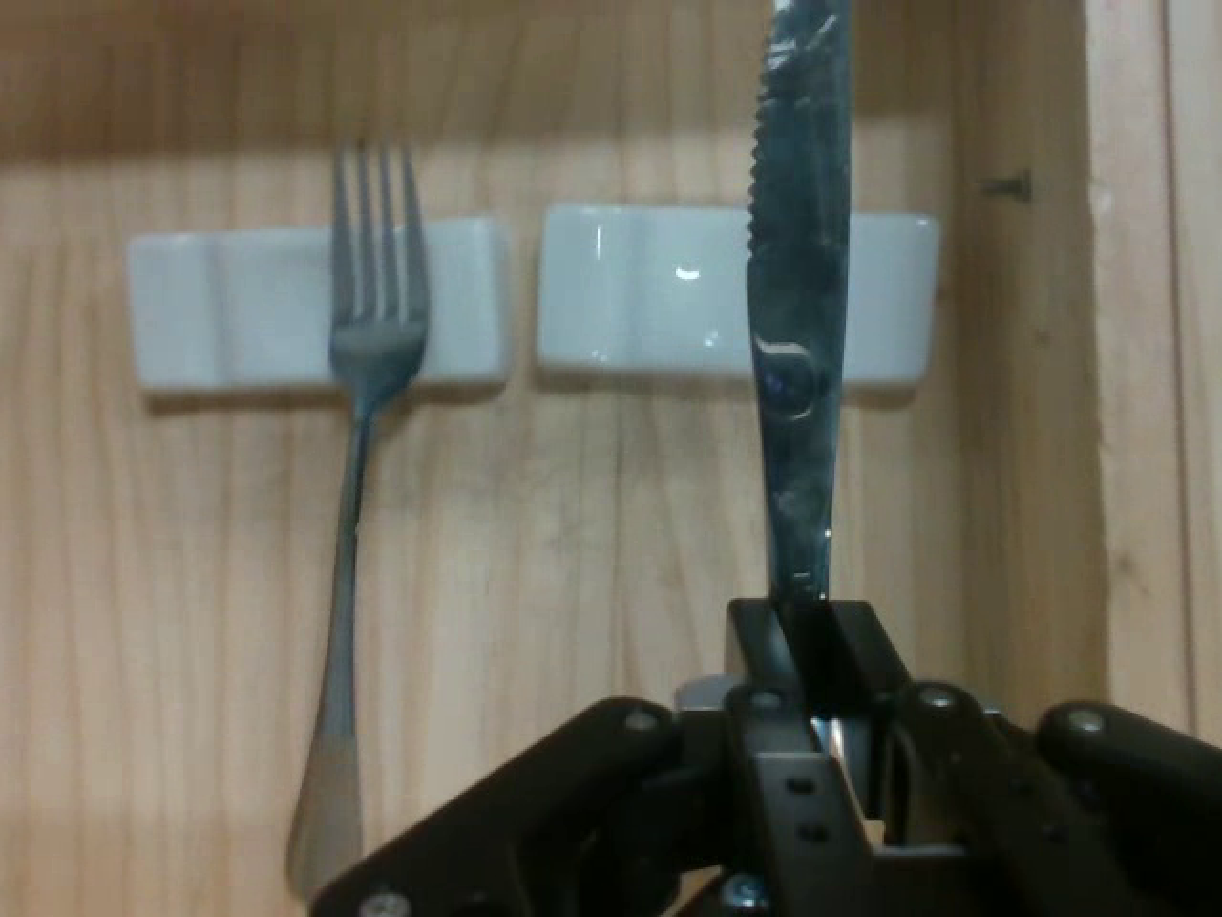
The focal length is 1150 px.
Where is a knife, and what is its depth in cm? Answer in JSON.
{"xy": [804, 170], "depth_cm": 17.2}
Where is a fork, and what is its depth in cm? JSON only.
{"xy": [379, 281], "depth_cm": 32.5}
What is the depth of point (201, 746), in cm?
34.0
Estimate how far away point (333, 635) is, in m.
0.34
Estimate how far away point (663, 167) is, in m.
0.33
